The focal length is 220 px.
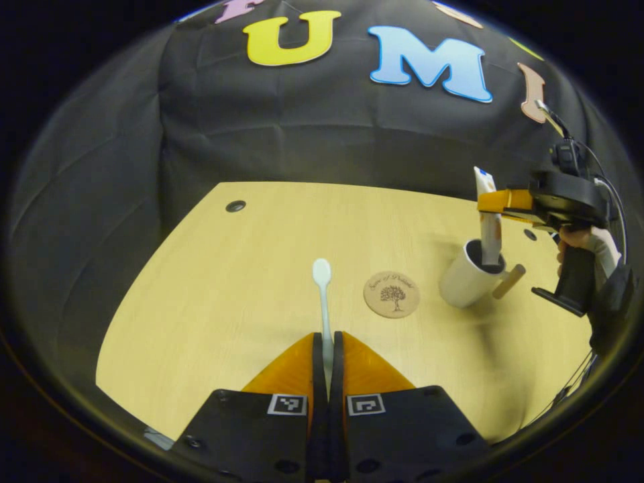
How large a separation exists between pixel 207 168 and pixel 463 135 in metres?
0.929

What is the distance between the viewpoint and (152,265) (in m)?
0.387

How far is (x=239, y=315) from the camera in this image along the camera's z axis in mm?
310

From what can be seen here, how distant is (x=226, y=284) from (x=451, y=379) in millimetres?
421

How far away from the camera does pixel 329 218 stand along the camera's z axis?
1.660 feet

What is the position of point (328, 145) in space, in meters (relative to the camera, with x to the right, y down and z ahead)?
(0.019, -0.349, 0.629)

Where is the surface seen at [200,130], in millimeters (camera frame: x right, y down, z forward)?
(-459, -477, 610)

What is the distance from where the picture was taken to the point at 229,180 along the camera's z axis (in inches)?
29.67

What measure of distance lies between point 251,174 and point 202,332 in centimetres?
63.5

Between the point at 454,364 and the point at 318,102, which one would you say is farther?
the point at 318,102

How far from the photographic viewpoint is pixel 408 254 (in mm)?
413

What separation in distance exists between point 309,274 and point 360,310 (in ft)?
0.381

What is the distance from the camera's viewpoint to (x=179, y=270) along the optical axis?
38.1cm

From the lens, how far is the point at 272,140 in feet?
2.072

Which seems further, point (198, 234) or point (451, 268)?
point (198, 234)

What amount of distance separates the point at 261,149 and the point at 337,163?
0.871ft

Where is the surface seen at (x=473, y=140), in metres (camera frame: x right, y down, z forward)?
(0.486, -0.378, 0.491)

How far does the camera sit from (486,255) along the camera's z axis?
0.267 m

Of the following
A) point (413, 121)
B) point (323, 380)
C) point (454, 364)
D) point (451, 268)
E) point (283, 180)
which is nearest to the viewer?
point (323, 380)

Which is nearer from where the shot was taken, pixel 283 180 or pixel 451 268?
pixel 451 268

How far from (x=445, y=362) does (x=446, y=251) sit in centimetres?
27.6

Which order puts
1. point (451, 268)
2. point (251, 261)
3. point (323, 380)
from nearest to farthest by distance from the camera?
point (323, 380) → point (451, 268) → point (251, 261)

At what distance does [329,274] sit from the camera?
16.6cm
